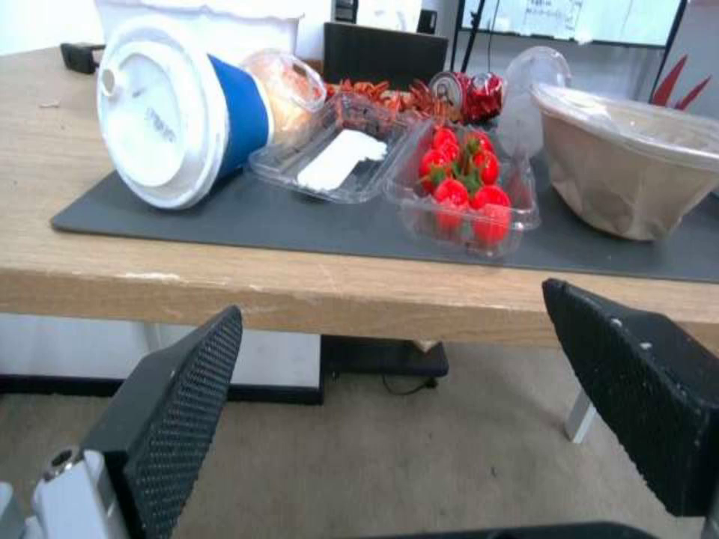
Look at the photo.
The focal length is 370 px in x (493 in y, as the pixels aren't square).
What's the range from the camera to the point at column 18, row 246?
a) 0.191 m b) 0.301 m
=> a
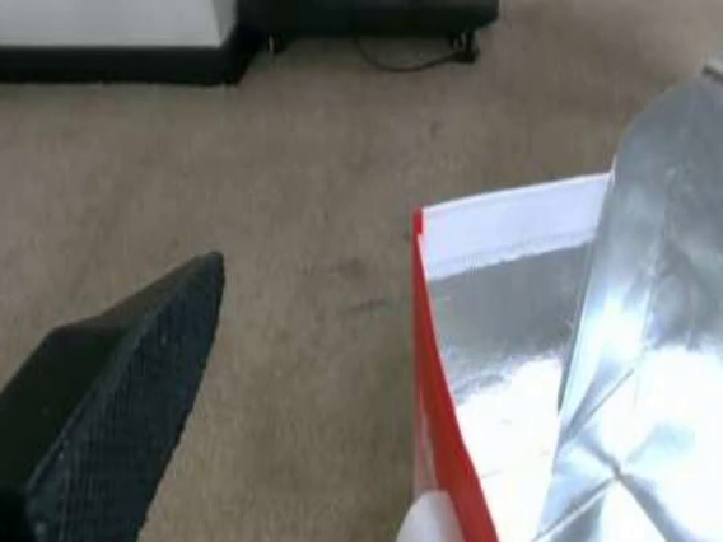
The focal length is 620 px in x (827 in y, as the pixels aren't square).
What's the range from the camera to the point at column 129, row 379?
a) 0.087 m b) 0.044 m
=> a
